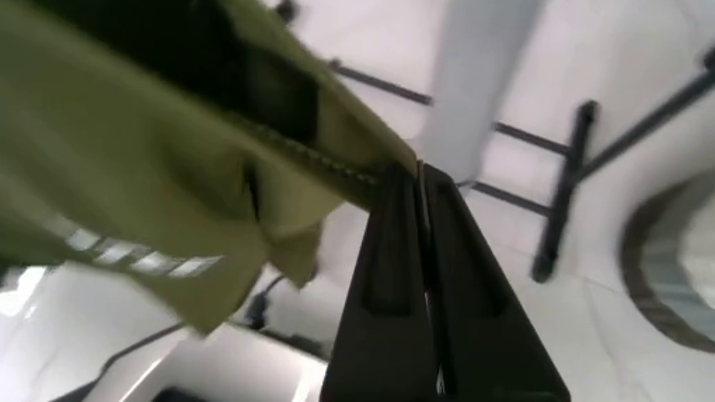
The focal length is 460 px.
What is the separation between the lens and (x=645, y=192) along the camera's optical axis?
2.980 feet

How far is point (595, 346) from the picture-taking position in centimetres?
83.6

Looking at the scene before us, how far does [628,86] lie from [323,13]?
0.721m

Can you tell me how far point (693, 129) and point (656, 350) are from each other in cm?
48.6

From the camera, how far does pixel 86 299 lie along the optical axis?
90.1 cm

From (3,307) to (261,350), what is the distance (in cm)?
61.8

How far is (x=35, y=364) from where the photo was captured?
0.869 meters

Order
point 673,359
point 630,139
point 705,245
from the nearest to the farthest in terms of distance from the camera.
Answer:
point 705,245
point 630,139
point 673,359

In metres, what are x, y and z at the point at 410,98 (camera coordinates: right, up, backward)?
(0.117, 0.225, -0.986)

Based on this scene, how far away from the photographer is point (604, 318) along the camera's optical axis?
85.0cm

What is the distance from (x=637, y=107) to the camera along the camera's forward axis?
0.962 m

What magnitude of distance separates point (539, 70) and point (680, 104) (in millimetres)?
483

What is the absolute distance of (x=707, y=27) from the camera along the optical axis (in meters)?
1.014

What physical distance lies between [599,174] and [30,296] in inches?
46.21

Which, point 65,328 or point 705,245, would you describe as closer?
point 705,245

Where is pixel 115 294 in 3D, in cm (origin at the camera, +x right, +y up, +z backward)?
(-46.9, -18.2, -90.1)

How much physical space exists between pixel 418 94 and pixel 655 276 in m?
0.569

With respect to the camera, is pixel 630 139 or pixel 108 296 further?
pixel 108 296

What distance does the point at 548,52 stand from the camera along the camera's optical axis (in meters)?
1.009

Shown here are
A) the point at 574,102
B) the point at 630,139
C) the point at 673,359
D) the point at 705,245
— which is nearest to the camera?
the point at 705,245

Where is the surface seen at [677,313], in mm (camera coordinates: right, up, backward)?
(502, -176, -684)

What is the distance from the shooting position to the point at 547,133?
95.1 cm

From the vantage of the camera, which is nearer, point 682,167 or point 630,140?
point 630,140
